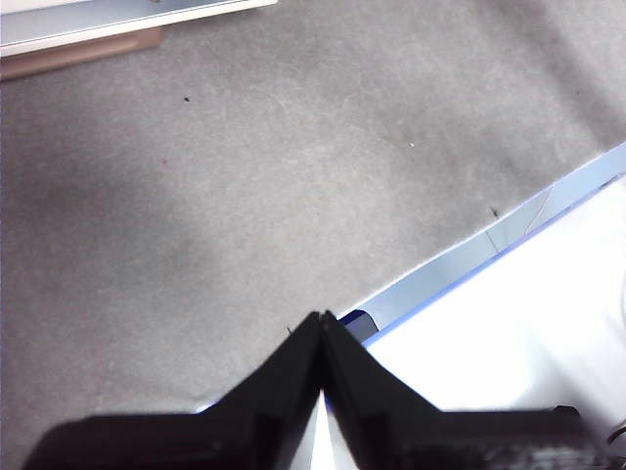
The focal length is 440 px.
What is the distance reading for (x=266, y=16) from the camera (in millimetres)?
349

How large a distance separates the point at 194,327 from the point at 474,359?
219 mm

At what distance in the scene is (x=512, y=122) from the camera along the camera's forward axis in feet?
1.42

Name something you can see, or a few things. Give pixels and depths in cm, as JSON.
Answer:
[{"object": "table", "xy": [245, 176], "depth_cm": 31.2}]

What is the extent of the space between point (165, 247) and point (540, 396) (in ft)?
1.05

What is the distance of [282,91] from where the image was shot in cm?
34.0

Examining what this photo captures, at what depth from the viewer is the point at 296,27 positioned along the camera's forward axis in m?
0.36

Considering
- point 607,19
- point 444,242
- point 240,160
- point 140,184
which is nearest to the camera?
point 140,184

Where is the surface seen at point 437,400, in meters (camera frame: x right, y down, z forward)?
(0.087, 0.123, 0.333)

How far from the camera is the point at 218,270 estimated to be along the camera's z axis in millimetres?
290

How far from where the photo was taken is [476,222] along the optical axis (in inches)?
15.18

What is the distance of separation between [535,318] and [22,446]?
0.38m

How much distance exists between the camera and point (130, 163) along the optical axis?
0.932ft

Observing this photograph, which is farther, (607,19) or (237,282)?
(607,19)

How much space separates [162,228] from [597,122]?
0.47 meters

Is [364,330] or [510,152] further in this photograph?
[510,152]

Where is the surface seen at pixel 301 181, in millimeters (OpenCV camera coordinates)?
(-14, -40, 329)

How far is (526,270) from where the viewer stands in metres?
0.40
